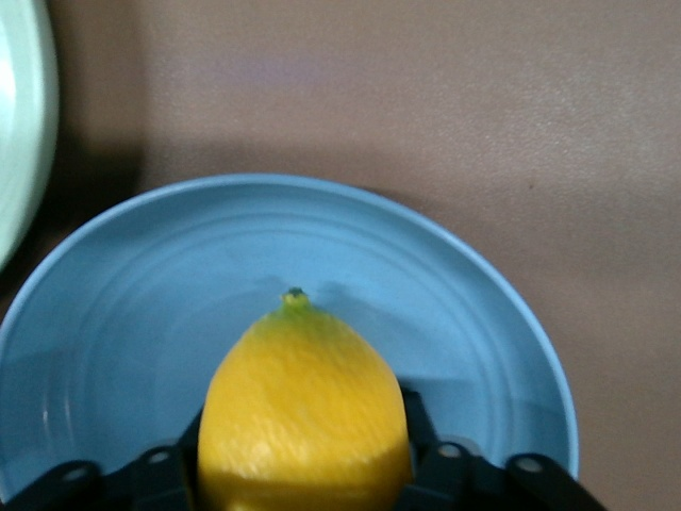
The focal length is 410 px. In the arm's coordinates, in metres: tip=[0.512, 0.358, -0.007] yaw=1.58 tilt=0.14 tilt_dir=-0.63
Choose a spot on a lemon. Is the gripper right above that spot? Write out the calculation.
Lemon: at (303, 416)
Spot straight below the gripper: (315, 407)
Offset right in the picture ~ 0.005 m (measured parallel to the ground, though from here the point appears left of the landing spot)
Offset up in the picture ~ 0.034 m (measured parallel to the ground, though from here the point appears below the landing spot)
Picture right, in the arm's axes = (cos(yaw), sin(yaw)) = (cos(1.58), sin(1.58)) = (-0.009, 1.000)
Picture up, in the arm's axes = (-sin(yaw), cos(yaw)) = (-1.000, -0.009)
Move = offset right * picture right + offset up * picture up = 0.005 * (-0.009, 1.000) + 0.034 * (-1.000, -0.009) = (-0.034, 0.005) m
New position = tip + move = (0.512, 0.358) + (-0.034, 0.005) = (0.478, 0.363) m
Length of the move = sqrt((-0.034)**2 + 0.005**2) = 0.034 m
Lined up (within 0.02 m)? 0.034 >= 0.02, so no
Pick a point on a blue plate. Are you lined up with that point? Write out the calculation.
Blue plate: at (137, 309)
Spot straight below the gripper: (315, 407)
Offset right in the picture ~ -0.058 m
Offset up in the picture ~ 0.048 m
Picture right, in the arm's axes = (cos(yaw), sin(yaw)) = (cos(1.58), sin(1.58)) = (-0.009, 1.000)
Picture up, in the arm's axes = (-sin(yaw), cos(yaw)) = (-1.000, -0.009)
Move = offset right * picture right + offset up * picture up = -0.058 * (-0.009, 1.000) + 0.048 * (-1.000, -0.009) = (-0.047, -0.058) m
New position = tip + move = (0.512, 0.358) + (-0.047, -0.058) = (0.465, 0.300) m
Length of the move = sqrt((-0.047)**2 + (-0.058)**2) = 0.075 m
Lined up (within 0.02 m)? 0.075 >= 0.02, so no
